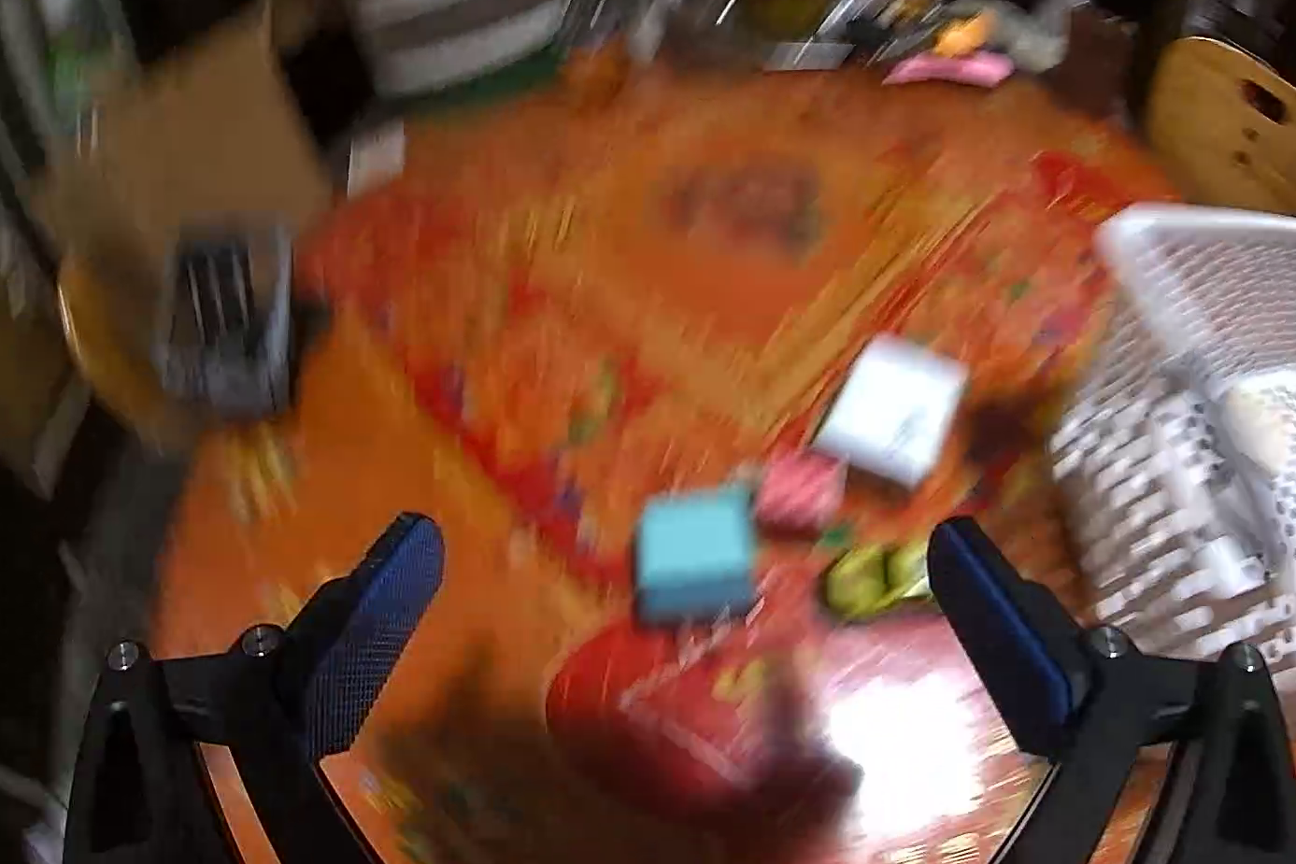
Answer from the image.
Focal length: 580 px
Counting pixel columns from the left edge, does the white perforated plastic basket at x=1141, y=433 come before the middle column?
no
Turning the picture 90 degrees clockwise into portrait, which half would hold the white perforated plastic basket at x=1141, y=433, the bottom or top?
bottom
